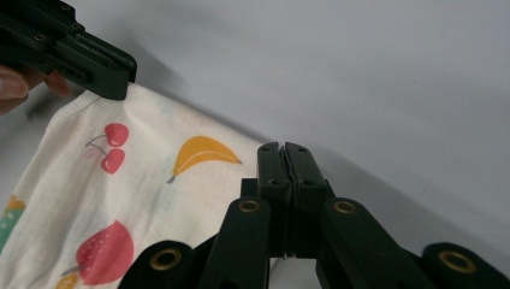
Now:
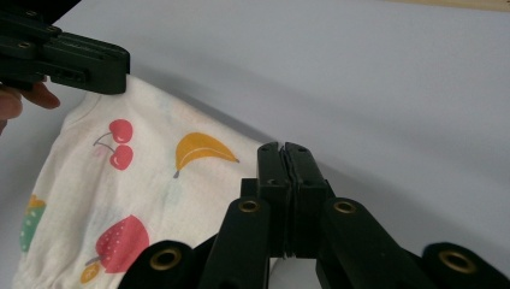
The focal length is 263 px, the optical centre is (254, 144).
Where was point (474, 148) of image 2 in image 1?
out of view
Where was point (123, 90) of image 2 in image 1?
moved
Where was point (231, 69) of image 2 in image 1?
out of view
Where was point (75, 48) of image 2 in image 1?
moved
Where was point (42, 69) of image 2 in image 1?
moved
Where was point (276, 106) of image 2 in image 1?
out of view
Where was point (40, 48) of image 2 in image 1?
moved
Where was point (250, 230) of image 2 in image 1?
on the gripper
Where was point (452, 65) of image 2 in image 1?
out of view
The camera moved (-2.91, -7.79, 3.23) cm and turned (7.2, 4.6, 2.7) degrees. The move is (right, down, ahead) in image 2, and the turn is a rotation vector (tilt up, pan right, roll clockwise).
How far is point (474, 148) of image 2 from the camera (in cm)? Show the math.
Match in image 1: out of view, so can't triangulate
Estimated depth ≈ 13.5 cm
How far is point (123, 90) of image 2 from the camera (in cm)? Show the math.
Match in image 1: it moved, so can't triangulate
Estimated depth ≈ 17.0 cm
